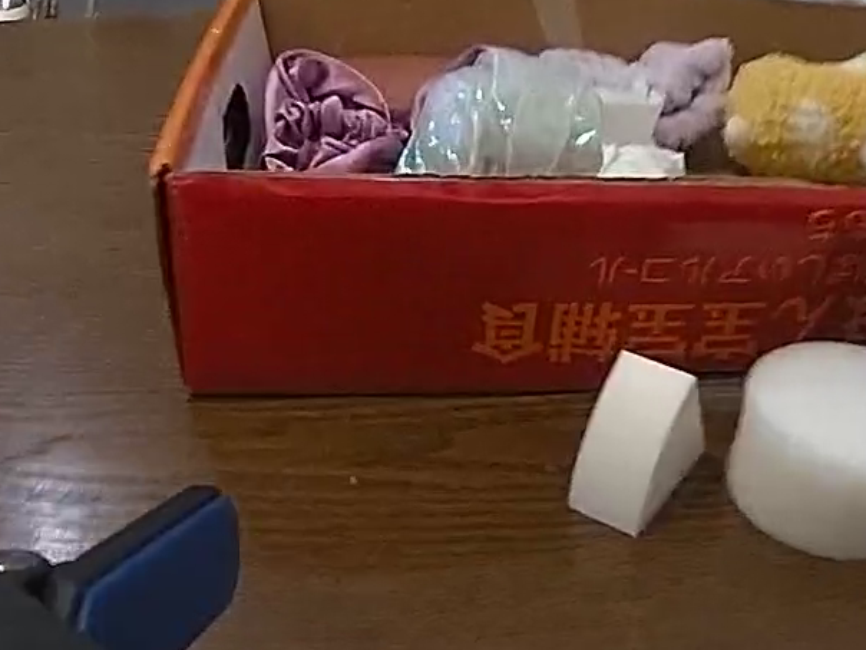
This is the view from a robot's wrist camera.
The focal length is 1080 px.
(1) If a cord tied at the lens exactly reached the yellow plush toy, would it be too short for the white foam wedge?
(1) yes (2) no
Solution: 2
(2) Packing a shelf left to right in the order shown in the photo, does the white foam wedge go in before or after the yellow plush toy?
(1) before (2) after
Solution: 1
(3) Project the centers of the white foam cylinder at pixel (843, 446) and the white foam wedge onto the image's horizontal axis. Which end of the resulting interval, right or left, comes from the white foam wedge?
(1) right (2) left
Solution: 2
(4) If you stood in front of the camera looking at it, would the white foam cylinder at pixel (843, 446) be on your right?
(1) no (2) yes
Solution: 1
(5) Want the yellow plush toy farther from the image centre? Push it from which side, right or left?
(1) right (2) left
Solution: 2
